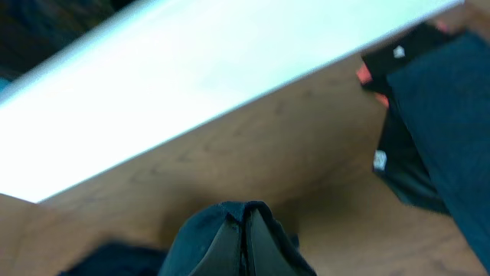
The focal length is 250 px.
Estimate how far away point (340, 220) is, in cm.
50.0
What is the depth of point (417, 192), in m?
0.46
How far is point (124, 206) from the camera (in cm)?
78.8
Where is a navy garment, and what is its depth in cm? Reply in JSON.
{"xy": [441, 84], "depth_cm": 50.5}
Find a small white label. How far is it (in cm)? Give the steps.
Position in the image: (380, 154)
Opposite edges: (378, 169), (382, 150)
Size in the image = sqrt((382 - 378)**2 + (169 - 150)**2) = 19 px
Actual size ~ 4.3 cm
Depth = focal length * actual size / size in the image = 250 * 4.3 / 19 = 56.6 cm
